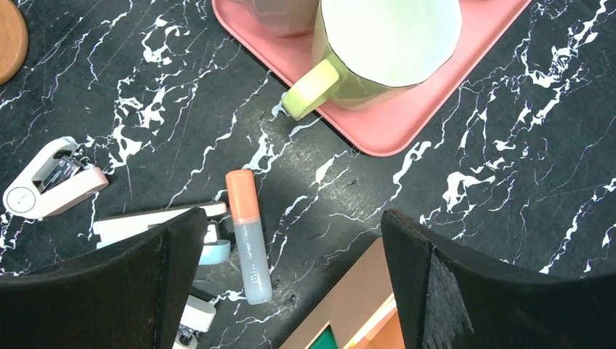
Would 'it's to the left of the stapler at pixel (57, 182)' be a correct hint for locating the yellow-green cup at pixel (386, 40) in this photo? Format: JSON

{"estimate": "no"}

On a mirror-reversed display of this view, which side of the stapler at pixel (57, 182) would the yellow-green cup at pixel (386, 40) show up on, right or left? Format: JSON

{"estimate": "left"}

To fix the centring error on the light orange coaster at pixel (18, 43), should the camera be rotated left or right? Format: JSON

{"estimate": "left"}

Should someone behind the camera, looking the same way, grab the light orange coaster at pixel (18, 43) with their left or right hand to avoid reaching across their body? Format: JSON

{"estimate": "left"}

